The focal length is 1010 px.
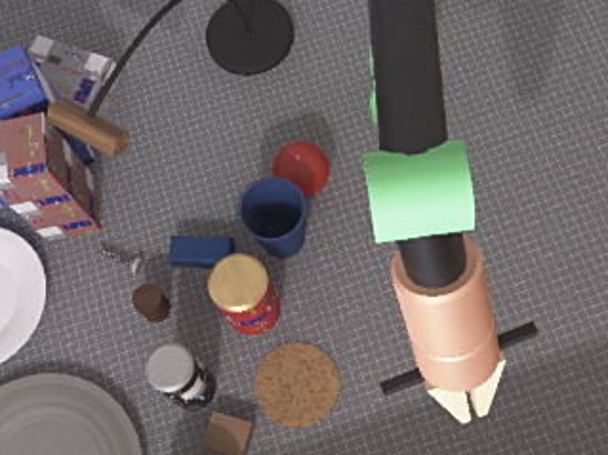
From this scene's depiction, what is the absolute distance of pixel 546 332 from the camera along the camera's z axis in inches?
45.95

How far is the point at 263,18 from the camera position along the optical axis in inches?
52.17

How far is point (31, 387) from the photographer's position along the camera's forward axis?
1.20 metres

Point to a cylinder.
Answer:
[151,303]

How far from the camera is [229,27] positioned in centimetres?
132.6

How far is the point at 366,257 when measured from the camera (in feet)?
4.00

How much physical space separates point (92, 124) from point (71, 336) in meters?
0.30

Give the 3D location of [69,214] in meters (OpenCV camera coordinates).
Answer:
(-0.280, -0.016, 1.201)

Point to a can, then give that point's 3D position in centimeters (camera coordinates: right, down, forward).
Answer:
(180, 375), at (-13.0, 15.5, 105.9)

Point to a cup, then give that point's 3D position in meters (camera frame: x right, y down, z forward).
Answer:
[275, 216], at (-0.035, -0.014, 1.235)

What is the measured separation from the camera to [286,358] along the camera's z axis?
1.19 metres

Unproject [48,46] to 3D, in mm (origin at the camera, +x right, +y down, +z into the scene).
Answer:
(-331, -235, 1299)

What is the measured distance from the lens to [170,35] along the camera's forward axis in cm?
135.3

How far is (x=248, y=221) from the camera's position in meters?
1.18
